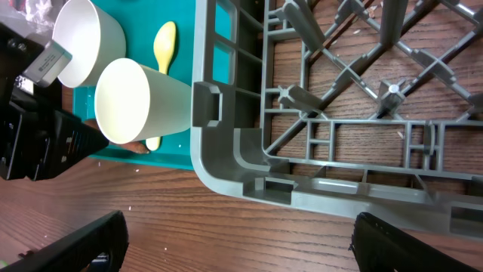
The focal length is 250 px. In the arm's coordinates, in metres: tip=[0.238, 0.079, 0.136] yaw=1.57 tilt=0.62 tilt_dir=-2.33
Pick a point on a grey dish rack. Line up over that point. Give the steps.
Grey dish rack: at (227, 159)
Spot straight below the gripper: (280, 195)
Offset right in the picture ~ -0.049 m
Offset up in the picture ~ 0.016 m
Picture right, in the arm's axes = (cos(yaw), sin(yaw)) = (cos(1.57), sin(1.57)) = (0.001, 1.000)
Picture up, in the arm's axes = (-sin(yaw), cos(yaw)) = (-1.000, 0.001)
Move = offset right * picture right + offset up * picture up = -0.049 * (0.001, 1.000) + 0.016 * (-1.000, 0.001) = (-0.016, -0.049) m
Goal = tip + move = (0.238, 0.079) + (-0.016, -0.049) = (0.222, 0.030) m
Distance to move = sqrt((-0.016)**2 + (-0.049)**2) = 0.052 m
Lined up to begin with (within 0.02 m)? 0.052 >= 0.02, so no
